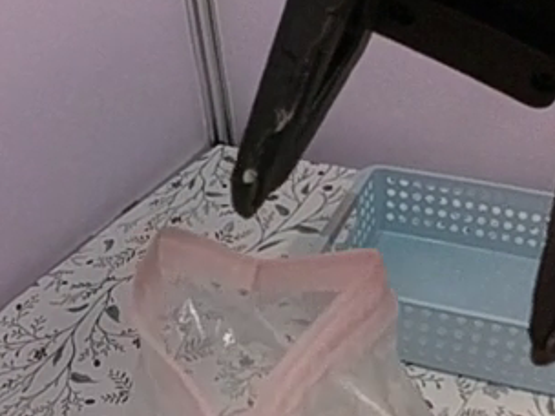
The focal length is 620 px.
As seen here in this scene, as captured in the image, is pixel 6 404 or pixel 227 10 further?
pixel 227 10

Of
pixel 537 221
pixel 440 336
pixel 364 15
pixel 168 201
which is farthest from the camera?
pixel 168 201

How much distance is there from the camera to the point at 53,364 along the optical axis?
0.578 meters

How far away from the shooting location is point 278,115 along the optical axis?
0.318 ft

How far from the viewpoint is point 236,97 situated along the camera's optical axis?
96.7 centimetres

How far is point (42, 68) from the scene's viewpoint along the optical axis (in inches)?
26.41

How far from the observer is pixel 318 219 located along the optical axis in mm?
752

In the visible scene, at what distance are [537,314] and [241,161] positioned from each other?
6.0 cm

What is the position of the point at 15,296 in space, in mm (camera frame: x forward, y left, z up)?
(696, 313, -103)

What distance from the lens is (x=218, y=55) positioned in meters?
0.934

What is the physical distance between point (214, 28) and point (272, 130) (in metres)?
0.861

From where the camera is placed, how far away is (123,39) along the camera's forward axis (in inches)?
30.49

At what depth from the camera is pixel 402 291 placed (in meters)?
0.623

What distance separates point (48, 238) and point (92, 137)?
138mm

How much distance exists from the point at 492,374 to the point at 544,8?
43.6 centimetres

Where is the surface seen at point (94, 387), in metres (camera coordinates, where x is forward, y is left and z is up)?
(0.548, 0.171, -0.167)

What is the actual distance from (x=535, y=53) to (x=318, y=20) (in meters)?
0.064

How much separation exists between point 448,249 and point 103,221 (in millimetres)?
440

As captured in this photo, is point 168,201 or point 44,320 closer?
point 44,320

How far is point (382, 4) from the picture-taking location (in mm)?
143

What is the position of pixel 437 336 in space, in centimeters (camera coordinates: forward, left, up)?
(49.9, -13.3, -10.5)

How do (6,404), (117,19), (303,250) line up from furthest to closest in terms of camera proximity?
(117,19)
(303,250)
(6,404)

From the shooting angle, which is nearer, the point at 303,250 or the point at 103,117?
the point at 303,250
